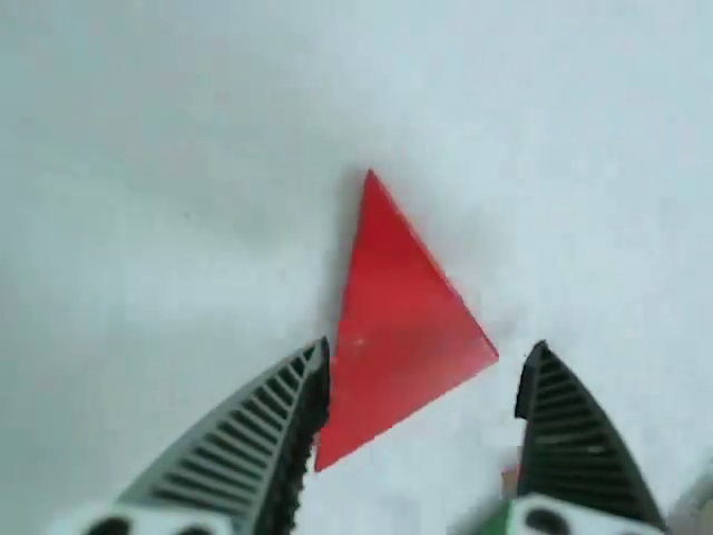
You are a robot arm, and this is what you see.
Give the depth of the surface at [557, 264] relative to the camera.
15.4 cm.
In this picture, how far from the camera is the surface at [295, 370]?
11.6 cm.
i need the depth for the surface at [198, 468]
8.5 cm.
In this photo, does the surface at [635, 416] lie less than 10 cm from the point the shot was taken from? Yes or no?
No.
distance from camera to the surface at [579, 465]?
8.7 cm.
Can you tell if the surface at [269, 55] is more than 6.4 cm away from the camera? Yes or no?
Yes.
